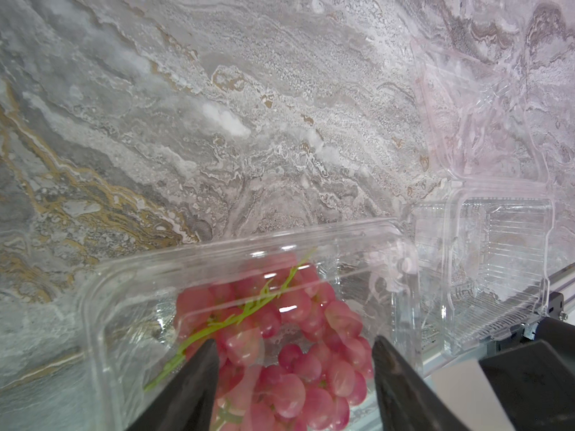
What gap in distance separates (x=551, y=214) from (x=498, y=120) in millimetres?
199

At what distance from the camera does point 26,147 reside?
128 mm

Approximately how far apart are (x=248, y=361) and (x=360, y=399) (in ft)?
0.245

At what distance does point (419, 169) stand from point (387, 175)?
0.143ft

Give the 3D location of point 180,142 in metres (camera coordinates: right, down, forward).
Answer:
(-0.067, -0.044, 0.156)

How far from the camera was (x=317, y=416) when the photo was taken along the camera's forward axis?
0.436 ft

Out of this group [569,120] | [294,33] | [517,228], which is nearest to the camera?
[294,33]

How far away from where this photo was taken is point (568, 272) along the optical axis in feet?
1.311

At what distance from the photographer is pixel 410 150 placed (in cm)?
23.5

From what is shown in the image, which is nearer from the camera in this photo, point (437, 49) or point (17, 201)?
point (17, 201)

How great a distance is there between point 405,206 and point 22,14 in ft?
0.943

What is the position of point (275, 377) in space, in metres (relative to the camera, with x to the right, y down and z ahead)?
(-0.006, 0.084, 0.135)

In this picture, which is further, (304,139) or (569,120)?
(569,120)

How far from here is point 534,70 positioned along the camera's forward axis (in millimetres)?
316

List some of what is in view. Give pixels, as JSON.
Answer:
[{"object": "clear container", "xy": [244, 244]}]

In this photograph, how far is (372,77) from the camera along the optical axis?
21.0 cm

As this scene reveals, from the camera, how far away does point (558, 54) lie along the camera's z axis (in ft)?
1.111

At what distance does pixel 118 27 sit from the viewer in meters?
0.139
